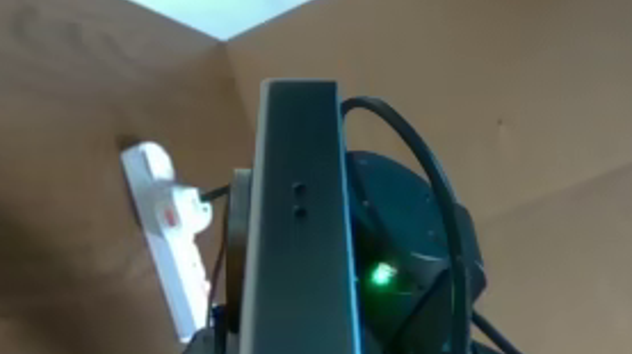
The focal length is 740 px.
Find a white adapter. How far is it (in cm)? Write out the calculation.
Position in the image: (172, 208)
Edges: (148, 247), (207, 228)
Apparent span = sqrt((207 - 148)^2 + (247 - 228)^2) = 62 px
Physical span: about 6.3 cm
Depth = focal length * physical span / apparent span = 740 * 6.3 / 62 = 75.2 cm
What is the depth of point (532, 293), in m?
1.01
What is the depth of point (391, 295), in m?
0.26
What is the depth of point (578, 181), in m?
1.01
